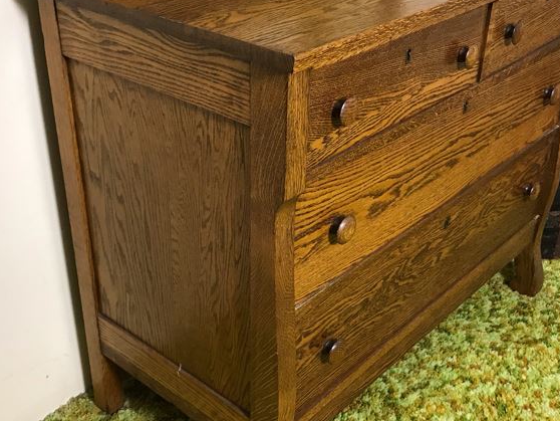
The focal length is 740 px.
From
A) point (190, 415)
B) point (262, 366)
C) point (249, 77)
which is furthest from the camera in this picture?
point (190, 415)

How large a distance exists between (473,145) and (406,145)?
0.28 metres

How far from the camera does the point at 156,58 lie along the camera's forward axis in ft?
3.64

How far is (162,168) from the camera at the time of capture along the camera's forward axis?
4.01 ft

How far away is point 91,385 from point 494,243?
40.1 inches

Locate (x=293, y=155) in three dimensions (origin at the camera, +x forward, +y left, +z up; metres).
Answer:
(1.01, -0.02, 0.07)

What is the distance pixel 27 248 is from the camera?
147cm

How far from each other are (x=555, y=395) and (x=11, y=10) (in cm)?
143

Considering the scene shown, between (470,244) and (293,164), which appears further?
(470,244)

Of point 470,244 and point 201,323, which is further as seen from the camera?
point 470,244

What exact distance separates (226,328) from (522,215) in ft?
3.18

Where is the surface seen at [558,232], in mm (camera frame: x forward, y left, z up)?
(2213, -832, -66)

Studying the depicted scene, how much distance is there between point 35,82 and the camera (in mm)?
1370

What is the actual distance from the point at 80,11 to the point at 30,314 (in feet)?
2.17

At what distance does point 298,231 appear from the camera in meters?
1.12

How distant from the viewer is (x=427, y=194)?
1.41 metres

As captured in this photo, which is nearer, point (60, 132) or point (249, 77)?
point (249, 77)

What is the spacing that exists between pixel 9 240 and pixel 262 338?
0.57m

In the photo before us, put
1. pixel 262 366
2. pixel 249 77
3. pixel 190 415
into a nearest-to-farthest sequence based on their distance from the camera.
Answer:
pixel 249 77 → pixel 262 366 → pixel 190 415

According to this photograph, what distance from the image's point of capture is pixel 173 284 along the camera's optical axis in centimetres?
133

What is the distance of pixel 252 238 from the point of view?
3.63ft

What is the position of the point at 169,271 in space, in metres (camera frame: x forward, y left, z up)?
(1.32, 0.20, -0.11)

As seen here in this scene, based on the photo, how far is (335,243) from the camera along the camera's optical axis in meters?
1.20
